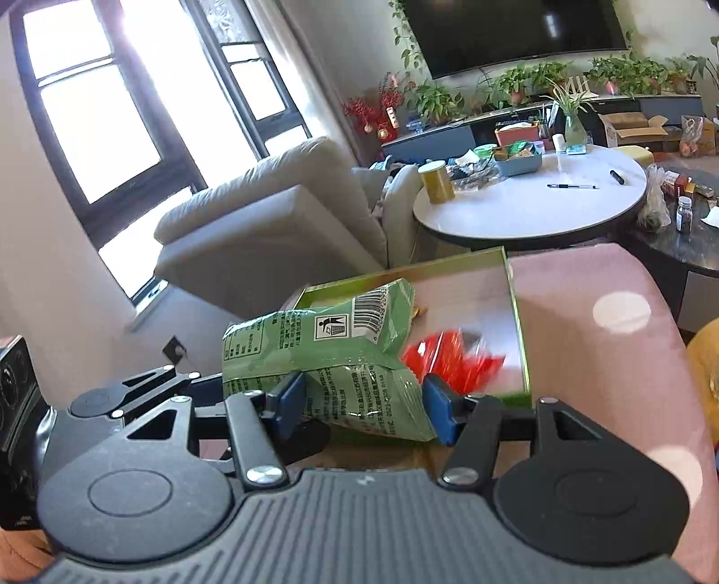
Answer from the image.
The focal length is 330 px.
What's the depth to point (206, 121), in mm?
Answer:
roughly 1472 mm
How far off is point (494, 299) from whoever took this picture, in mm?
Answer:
roughly 386 mm
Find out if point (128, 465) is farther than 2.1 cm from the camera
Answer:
yep
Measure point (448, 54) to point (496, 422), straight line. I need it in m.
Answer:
roughly 2.520 m
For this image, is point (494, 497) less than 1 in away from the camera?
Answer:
nope
